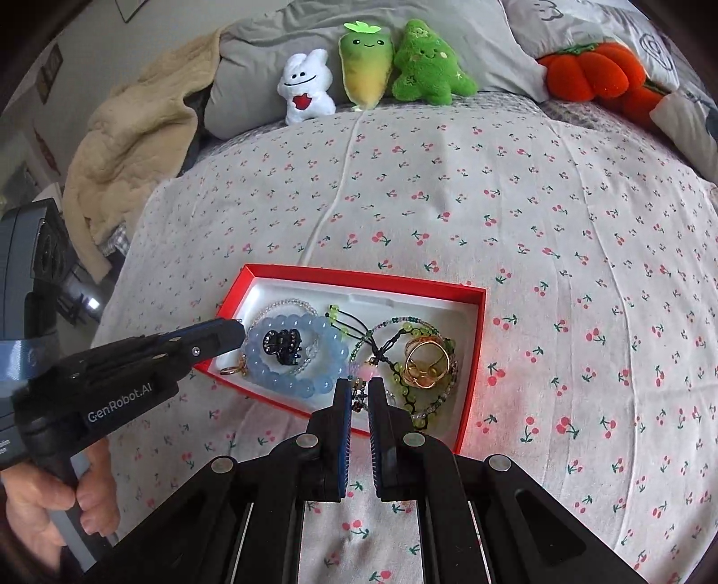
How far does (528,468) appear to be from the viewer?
0.13 m

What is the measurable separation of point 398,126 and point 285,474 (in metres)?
0.39

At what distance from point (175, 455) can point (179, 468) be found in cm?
1.4

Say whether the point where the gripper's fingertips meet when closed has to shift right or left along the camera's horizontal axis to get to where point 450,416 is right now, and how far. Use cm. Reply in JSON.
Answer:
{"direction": "right", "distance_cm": 4.5}

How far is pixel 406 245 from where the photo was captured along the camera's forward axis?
23.1 centimetres

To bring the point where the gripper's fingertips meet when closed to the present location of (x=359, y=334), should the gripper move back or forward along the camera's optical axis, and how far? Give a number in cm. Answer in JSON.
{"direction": "forward", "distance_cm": 4.4}

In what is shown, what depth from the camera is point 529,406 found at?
150 mm

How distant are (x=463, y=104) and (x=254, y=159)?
391mm

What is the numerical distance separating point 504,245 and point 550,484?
0.19m

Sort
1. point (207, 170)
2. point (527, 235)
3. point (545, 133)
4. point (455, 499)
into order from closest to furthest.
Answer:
point (455, 499), point (527, 235), point (545, 133), point (207, 170)

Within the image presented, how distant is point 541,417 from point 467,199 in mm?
212

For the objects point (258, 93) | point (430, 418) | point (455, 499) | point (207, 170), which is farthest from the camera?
point (258, 93)

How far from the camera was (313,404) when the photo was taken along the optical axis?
155 millimetres

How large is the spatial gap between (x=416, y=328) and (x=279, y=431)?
123 mm

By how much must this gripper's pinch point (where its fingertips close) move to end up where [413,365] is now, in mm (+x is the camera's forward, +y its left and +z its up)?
(21, -29, 9)

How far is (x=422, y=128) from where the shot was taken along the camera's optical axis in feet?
0.96

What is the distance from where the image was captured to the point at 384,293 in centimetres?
17.6

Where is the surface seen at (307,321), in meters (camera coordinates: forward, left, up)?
(0.180, 0.035, -0.004)

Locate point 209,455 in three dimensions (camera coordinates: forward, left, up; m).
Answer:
(0.182, 0.124, -0.115)

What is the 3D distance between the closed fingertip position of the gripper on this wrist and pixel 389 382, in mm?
29

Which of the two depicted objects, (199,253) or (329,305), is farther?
(199,253)

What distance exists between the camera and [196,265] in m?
0.32

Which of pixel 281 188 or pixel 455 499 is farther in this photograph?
pixel 281 188

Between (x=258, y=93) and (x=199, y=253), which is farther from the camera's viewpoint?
(x=258, y=93)

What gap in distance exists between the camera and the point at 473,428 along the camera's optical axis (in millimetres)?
156

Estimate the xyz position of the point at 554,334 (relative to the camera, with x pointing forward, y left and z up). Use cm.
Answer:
(16.8, -14.4, -1.3)

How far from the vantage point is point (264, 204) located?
1.127ft
